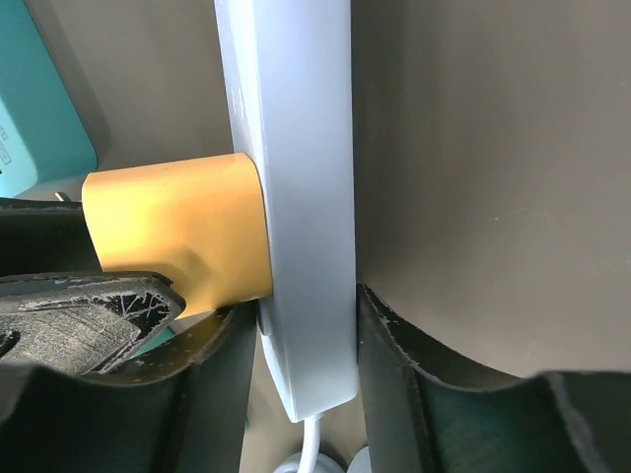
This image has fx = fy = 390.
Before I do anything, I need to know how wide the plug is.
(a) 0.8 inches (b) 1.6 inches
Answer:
b
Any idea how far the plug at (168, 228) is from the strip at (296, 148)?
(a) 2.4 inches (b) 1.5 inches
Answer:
b
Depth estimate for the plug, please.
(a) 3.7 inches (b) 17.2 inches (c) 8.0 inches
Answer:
a
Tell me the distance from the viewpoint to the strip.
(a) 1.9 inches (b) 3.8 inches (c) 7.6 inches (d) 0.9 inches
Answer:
b
